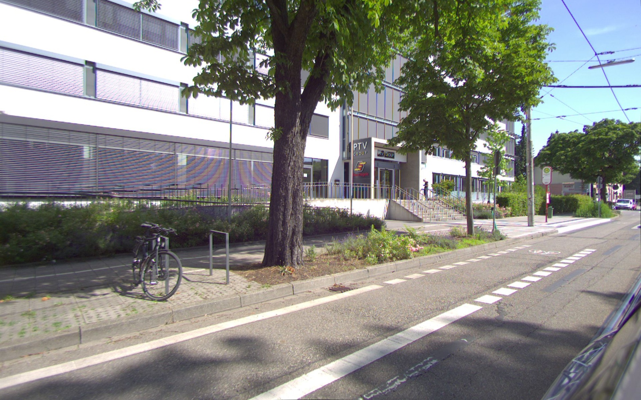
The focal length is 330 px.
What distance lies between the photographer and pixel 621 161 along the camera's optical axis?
32.9 meters

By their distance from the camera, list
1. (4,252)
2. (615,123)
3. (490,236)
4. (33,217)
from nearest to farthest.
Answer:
(4,252) → (33,217) → (490,236) → (615,123)

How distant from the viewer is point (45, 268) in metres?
6.82

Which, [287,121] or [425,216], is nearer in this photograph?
[287,121]

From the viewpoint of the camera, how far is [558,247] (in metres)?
10.5

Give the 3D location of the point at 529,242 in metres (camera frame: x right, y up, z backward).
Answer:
(7.98, -1.67, -12.37)

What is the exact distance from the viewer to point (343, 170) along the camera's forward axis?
26.3 meters

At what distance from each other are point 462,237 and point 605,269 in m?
4.99

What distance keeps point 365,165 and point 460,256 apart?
46.0 feet

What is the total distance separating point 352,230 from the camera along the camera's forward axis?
14.0 meters

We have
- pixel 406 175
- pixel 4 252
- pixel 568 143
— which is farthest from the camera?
pixel 568 143

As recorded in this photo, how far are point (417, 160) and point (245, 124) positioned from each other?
74.7 ft

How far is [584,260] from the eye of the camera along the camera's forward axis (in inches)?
325

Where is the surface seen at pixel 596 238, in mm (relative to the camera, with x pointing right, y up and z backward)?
(11012, -1603, -13014)

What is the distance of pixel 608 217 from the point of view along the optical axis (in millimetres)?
26283

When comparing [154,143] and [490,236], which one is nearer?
[490,236]

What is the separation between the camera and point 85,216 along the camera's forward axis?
8794 mm

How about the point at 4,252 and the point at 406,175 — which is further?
the point at 406,175

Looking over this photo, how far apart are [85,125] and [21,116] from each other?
2.07 metres

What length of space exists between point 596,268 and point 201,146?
54.7 ft

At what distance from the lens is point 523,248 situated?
34.8 ft

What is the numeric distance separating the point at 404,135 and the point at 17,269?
432 inches

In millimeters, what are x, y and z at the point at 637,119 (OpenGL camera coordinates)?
(30866, 7132, -31869)
